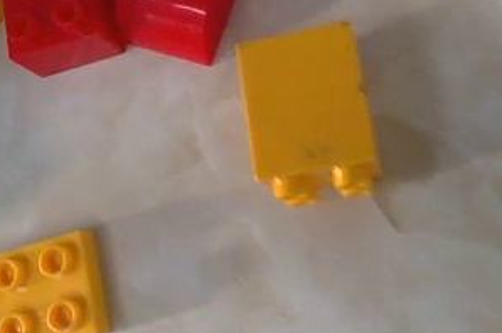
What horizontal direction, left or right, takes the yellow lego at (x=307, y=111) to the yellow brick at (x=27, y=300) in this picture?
left
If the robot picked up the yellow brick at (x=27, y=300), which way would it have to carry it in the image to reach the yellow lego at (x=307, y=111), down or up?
up
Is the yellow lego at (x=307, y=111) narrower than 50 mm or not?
yep
